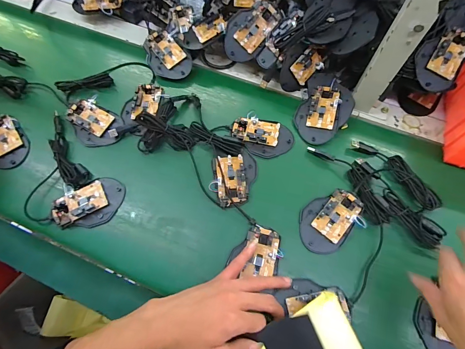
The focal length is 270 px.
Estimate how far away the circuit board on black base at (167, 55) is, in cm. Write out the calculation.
Edges: (145, 38), (185, 77)
Real size ≈ 10.8 cm
Size in the image = √((185 - 145)² + (77 - 38)²) = 56 px
Distance = focal length · real size / size in the image = 270 · 10.8 / 56 = 52.1 cm
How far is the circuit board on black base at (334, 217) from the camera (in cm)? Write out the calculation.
Edges: (335, 190), (335, 251)
Real size ≈ 9.3 cm
Size in the image = 251 - 190 = 61 px
Distance = focal length · real size / size in the image = 270 · 9.3 / 61 = 41.2 cm
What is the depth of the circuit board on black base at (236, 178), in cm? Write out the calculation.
Edges: (222, 151), (222, 207)
Real size ≈ 9.1 cm
Size in the image = 207 - 151 = 56 px
Distance = focal length · real size / size in the image = 270 · 9.1 / 56 = 43.9 cm
